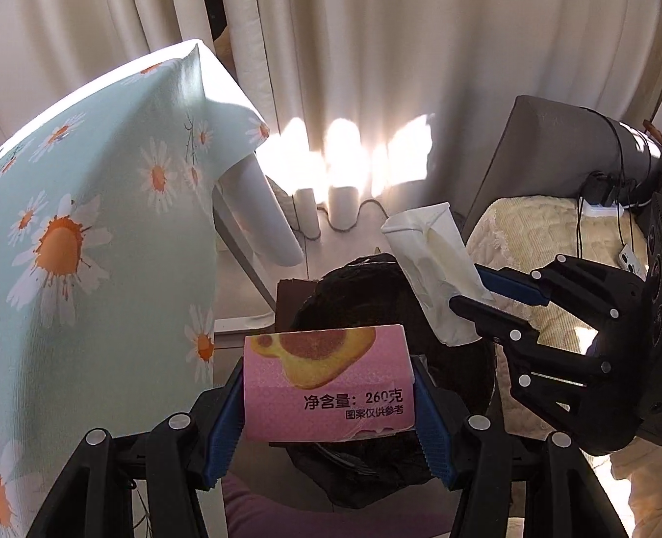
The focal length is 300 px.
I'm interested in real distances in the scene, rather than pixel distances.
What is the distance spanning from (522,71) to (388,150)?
45.8 centimetres

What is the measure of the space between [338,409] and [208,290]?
195 millimetres

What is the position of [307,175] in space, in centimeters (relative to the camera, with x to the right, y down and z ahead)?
(-6.2, -25.1, 78.8)

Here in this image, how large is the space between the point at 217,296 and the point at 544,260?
0.869m

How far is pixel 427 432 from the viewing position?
0.269 ft

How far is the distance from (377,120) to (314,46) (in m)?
0.282

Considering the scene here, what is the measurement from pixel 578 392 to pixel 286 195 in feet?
2.772

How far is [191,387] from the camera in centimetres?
18.5

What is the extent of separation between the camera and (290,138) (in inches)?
26.91

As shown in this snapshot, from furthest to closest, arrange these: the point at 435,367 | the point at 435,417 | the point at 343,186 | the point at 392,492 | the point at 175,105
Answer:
1. the point at 343,186
2. the point at 435,367
3. the point at 392,492
4. the point at 175,105
5. the point at 435,417

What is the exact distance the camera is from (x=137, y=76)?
7.22 inches

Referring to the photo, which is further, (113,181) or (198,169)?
(198,169)

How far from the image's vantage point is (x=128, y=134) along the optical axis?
5.29 inches

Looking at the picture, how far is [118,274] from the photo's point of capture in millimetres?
125

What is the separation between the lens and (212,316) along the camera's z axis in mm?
247

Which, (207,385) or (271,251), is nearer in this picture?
(207,385)

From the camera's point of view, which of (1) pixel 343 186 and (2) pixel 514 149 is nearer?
(2) pixel 514 149

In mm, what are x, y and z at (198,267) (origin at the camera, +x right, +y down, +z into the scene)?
(-111, -2, 236)

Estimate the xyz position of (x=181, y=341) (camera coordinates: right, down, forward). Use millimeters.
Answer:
(-103, 49, 186)

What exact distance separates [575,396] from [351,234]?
35.61 inches

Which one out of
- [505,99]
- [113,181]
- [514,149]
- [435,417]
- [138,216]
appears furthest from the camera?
[505,99]

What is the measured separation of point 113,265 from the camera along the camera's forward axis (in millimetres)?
120

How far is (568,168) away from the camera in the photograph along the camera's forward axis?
1.506 feet
